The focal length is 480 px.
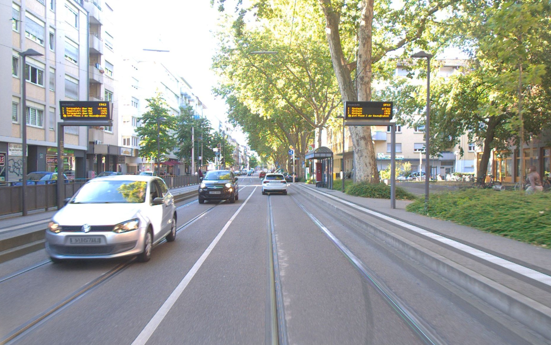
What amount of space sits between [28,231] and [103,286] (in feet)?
13.5

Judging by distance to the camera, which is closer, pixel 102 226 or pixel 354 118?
pixel 102 226

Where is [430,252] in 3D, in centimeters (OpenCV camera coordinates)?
(230, 113, 707)

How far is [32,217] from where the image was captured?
13196 millimetres

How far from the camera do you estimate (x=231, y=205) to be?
21844 mm

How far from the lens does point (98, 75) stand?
146 feet

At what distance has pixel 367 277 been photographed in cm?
697

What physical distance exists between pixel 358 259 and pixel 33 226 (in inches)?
287

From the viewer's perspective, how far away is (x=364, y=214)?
44.5 feet

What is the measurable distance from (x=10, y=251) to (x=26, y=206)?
19.6 feet

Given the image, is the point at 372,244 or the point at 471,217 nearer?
the point at 372,244

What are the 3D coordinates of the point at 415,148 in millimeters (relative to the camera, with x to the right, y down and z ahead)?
(22165, -3536, 75526)

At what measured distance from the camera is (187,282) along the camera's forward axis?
21.7 feet

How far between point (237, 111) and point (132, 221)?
62.8m

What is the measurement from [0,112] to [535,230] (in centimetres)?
2950

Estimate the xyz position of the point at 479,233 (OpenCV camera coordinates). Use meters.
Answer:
(4.16, 1.17, 9.69)

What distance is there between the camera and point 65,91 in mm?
37922

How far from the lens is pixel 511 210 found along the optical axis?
32.4 ft

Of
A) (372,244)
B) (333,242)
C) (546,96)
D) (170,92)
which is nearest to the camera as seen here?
(372,244)

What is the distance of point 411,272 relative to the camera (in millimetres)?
7252

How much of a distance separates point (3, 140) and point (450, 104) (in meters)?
27.6

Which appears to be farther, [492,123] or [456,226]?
[492,123]

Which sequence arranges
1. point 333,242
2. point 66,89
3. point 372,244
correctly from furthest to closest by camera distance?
point 66,89 > point 333,242 > point 372,244
